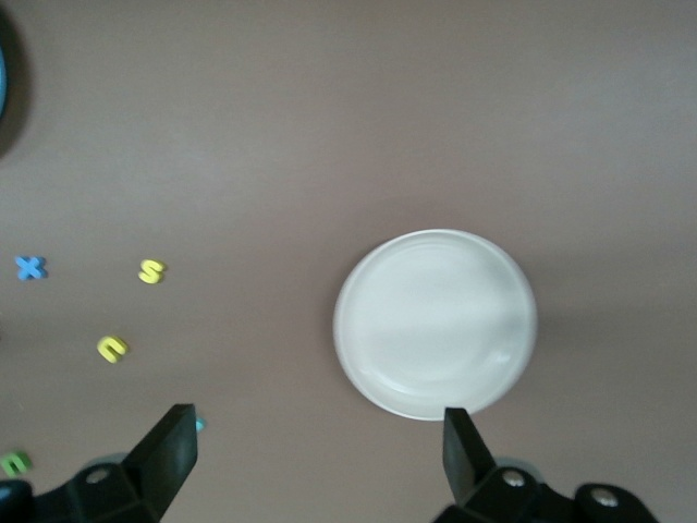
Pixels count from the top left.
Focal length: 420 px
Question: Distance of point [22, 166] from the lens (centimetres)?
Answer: 43.5 centimetres

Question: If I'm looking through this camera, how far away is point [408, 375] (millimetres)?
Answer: 450 millimetres

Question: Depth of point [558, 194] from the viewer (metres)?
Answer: 0.426 metres

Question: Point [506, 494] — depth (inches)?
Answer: 3.9 inches

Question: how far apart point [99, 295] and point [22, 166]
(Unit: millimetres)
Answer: 155 millimetres

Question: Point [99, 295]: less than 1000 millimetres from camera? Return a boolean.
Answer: True

